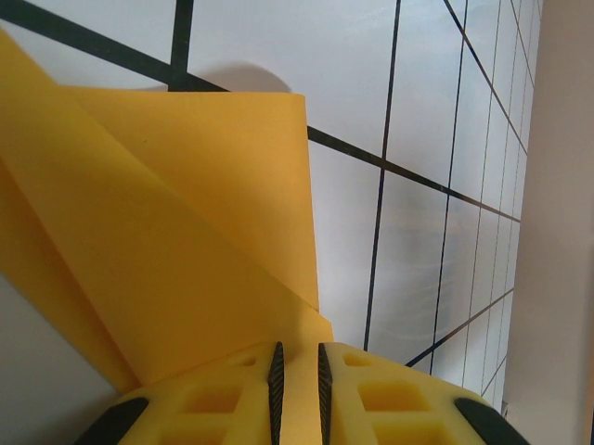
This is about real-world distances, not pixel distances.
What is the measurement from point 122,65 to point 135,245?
3.2cm

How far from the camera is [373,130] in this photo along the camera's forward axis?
14.3 cm

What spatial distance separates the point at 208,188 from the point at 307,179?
3.5cm

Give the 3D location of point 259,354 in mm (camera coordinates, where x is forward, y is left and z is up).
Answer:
(82, 8, -29)

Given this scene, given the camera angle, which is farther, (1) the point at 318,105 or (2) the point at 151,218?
(1) the point at 318,105

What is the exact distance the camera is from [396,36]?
0.154m

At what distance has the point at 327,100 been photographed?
0.117 metres

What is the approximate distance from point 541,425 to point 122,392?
0.722m

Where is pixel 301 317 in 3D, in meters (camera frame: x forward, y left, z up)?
(0.104, -0.002, -0.026)

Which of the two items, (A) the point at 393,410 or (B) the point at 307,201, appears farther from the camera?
(B) the point at 307,201

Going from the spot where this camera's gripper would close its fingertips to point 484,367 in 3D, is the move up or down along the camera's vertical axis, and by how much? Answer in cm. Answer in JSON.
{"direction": "down", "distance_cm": 12.2}

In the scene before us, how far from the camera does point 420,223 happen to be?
195mm

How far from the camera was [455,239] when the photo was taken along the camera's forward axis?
0.838ft

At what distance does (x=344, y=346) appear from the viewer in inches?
3.39

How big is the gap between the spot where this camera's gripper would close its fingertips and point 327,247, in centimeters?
4.1

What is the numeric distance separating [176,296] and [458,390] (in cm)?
5.6

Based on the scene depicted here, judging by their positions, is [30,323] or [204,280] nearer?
[30,323]

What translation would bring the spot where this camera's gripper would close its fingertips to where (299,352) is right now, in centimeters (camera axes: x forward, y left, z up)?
(1.0, 0.0, -0.2)

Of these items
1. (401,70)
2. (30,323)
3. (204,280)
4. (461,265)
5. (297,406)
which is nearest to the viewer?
(30,323)

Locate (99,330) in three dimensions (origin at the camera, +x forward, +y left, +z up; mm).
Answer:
(64, 34, -19)

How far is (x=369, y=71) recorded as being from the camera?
0.451 ft

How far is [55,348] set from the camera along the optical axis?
6.0 cm

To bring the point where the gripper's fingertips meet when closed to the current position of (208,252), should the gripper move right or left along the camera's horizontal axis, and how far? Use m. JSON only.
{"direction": "left", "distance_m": 0.020}

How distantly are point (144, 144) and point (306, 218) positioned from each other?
0.169 ft

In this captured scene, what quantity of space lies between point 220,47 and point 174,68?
0.014 m

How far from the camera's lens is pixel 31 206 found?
54 millimetres

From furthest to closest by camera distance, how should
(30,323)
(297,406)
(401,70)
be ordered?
(401,70) > (297,406) > (30,323)
